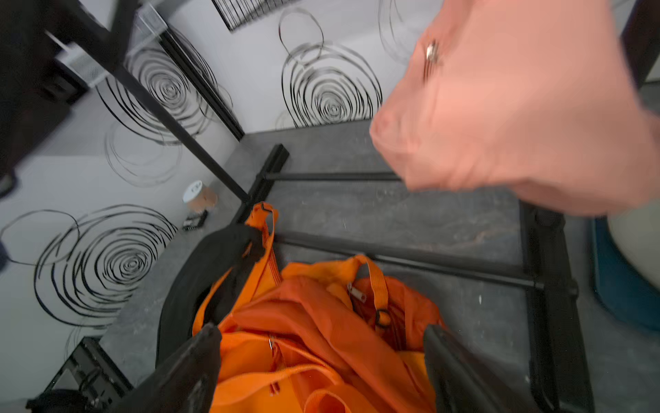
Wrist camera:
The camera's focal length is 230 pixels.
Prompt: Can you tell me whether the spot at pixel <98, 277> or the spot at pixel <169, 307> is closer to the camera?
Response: Looks like the spot at pixel <169, 307>.

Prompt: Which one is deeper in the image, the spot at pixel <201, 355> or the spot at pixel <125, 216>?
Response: The spot at pixel <125, 216> is further.

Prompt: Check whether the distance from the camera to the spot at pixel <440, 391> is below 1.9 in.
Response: no

